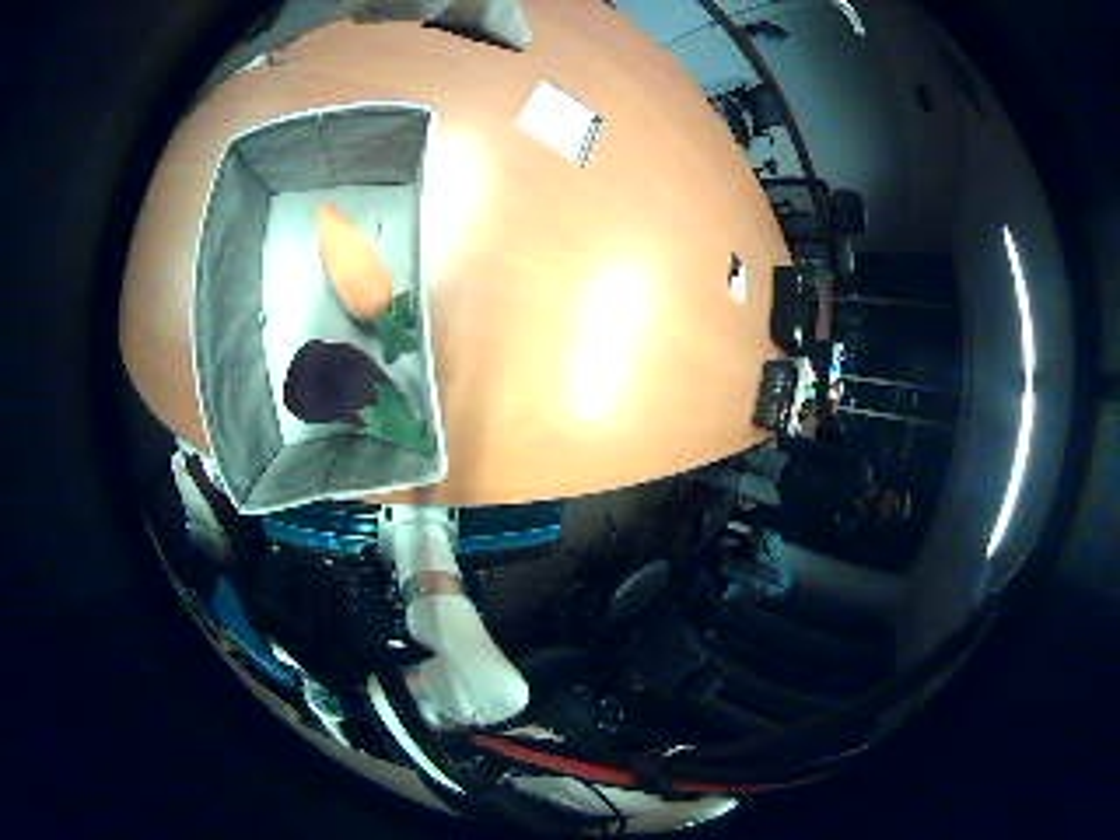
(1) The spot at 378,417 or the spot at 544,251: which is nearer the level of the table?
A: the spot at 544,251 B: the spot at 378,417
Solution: A
